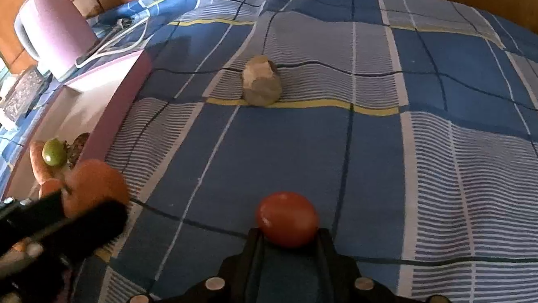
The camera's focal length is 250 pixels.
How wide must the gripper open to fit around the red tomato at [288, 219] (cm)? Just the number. 2.7
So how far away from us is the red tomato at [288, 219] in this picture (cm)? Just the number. 11.4
